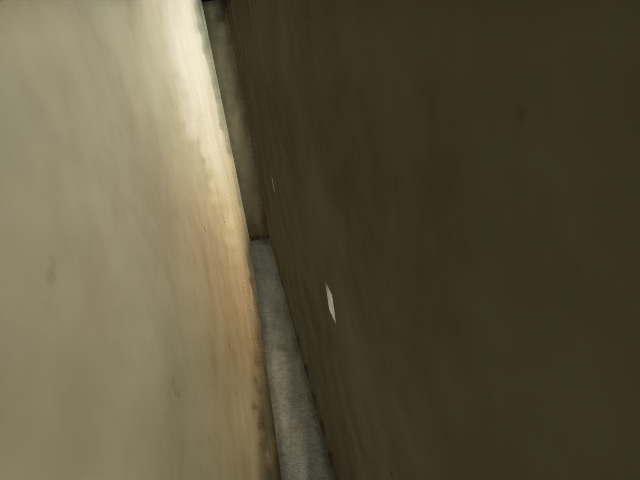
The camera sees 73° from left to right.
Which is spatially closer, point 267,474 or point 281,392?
point 267,474

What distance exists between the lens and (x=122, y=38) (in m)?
0.53

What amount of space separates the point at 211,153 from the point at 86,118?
4.513 feet

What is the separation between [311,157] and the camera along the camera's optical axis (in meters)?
0.88

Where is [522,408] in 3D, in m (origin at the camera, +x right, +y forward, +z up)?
(0.122, 0.262, -0.101)

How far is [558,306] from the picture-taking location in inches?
8.30

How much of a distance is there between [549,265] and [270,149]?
6.400 ft

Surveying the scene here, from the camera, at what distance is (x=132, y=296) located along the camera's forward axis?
376 mm

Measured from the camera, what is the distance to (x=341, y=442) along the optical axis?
1408mm

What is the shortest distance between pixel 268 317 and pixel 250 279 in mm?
643

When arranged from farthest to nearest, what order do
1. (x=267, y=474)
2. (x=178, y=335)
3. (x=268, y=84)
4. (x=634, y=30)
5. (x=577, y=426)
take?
(x=268, y=84) > (x=267, y=474) > (x=178, y=335) > (x=577, y=426) > (x=634, y=30)

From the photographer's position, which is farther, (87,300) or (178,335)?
(178,335)

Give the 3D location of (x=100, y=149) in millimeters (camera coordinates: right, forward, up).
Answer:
(-185, 367, 76)

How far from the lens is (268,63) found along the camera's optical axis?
1378mm

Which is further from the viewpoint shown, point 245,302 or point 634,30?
point 245,302

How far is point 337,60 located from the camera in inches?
20.96

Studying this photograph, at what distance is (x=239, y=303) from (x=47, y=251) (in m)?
1.40

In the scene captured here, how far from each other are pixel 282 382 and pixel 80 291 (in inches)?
107.21

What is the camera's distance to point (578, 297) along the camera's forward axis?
0.20 meters

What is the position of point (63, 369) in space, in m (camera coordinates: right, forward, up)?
(-0.138, 0.234, -0.070)

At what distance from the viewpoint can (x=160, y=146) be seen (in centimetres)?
64.3

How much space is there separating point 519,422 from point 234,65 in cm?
530.8

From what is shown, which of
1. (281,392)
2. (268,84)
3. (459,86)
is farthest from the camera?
(281,392)
